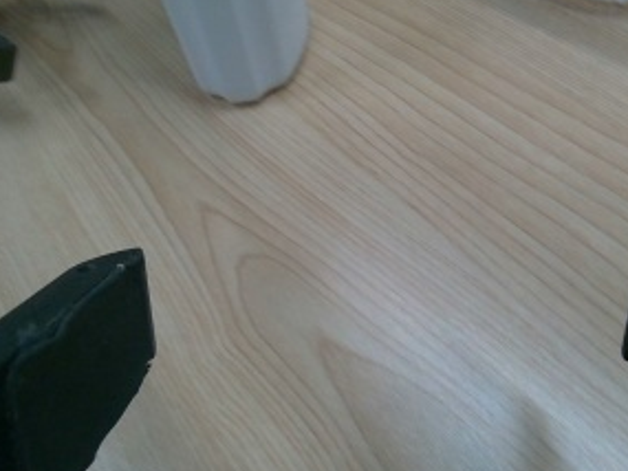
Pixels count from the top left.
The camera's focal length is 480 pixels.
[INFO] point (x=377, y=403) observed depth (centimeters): 13.4
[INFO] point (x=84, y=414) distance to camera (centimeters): 6.7
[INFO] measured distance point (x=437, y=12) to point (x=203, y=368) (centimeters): 19.6
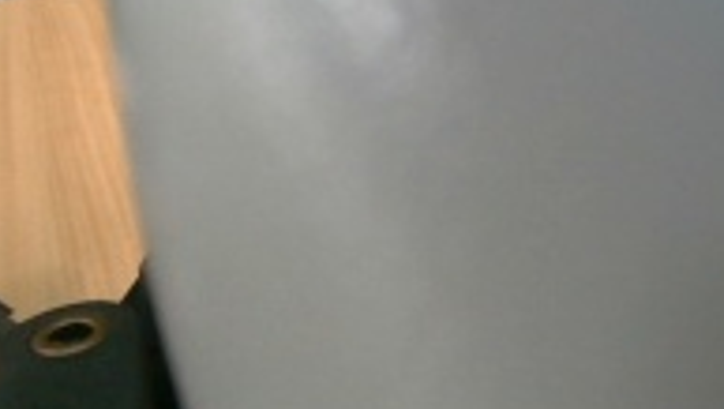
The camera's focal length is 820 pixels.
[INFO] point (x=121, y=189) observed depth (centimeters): 43.1
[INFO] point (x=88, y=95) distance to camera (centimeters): 47.5
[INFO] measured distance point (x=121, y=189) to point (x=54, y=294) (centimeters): 6.3
